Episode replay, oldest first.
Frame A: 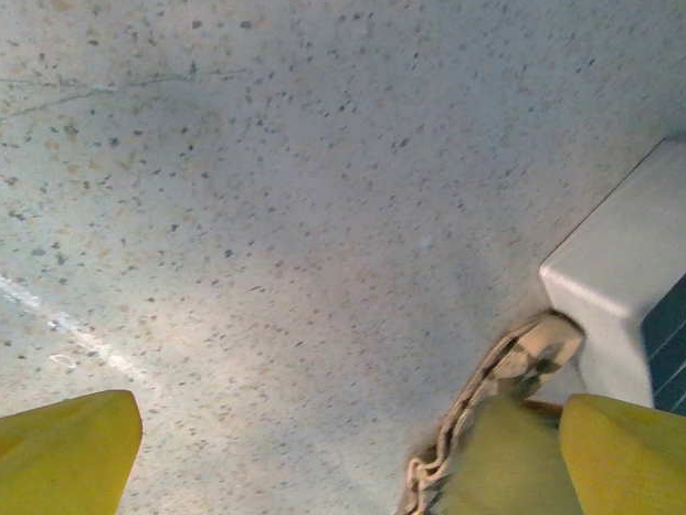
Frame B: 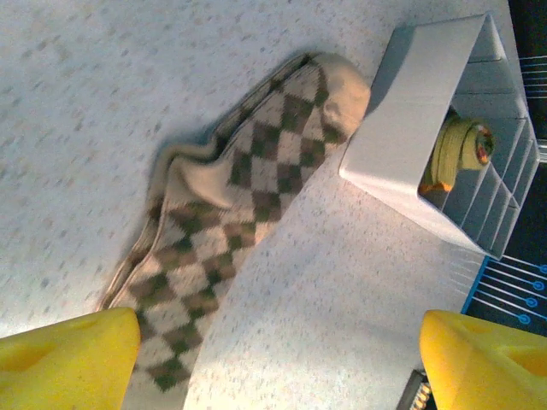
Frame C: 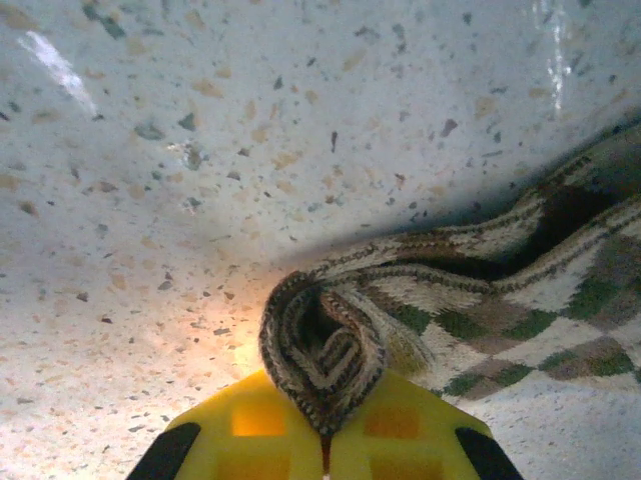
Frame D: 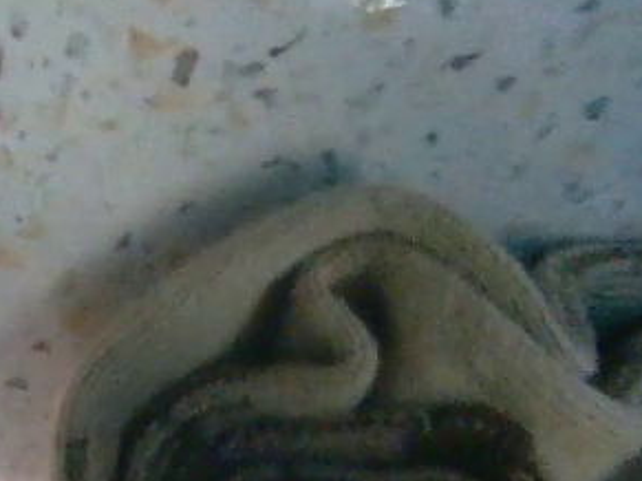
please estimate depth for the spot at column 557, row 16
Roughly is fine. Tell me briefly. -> It's roughly 8 cm from the lens.
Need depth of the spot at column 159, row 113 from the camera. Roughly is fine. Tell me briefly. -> I'd say 7 cm.
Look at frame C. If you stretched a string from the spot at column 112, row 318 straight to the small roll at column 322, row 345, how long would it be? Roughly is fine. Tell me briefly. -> Around 5 cm.
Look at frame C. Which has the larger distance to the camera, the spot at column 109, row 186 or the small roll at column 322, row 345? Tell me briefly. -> My answer is the small roll at column 322, row 345.
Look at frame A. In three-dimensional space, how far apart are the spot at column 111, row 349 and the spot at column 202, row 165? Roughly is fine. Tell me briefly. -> Just about 9 cm.
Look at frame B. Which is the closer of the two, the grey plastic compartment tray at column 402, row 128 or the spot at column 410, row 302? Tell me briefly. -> The grey plastic compartment tray at column 402, row 128 is closer to the camera.
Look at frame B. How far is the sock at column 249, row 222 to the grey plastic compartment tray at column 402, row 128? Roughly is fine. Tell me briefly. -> roughly 15 cm
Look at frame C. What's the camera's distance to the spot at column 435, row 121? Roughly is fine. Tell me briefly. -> The spot at column 435, row 121 sits about 7 cm away.
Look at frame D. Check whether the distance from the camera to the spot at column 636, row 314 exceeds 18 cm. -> no
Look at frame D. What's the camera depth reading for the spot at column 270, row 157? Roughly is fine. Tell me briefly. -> Looks like 7 cm.
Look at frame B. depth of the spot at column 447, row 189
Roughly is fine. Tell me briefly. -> Depth: 28 cm.
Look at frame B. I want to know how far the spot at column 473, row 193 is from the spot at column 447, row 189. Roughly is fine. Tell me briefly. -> Just about 8 cm.
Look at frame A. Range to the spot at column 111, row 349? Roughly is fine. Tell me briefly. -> It's about 19 cm away.
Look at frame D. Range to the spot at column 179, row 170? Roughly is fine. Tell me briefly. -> Roughly 7 cm.
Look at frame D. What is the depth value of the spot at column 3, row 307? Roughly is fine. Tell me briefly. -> The depth is 7 cm.
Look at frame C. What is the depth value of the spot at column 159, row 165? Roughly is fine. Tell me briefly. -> That's 6 cm.
